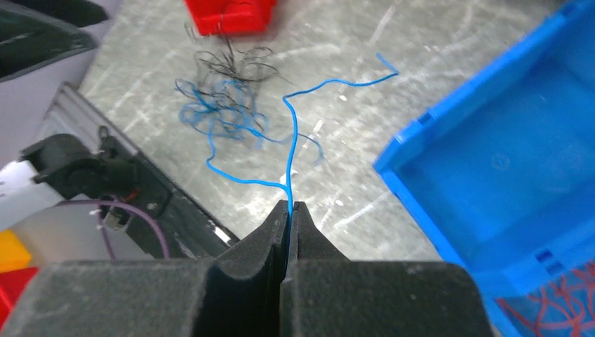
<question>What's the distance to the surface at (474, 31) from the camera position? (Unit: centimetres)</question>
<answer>Close to 36.4 centimetres.</answer>
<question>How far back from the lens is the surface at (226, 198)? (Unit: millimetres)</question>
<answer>Maybe 472 millimetres.</answer>
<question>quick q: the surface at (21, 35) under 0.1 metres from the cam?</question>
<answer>No</answer>
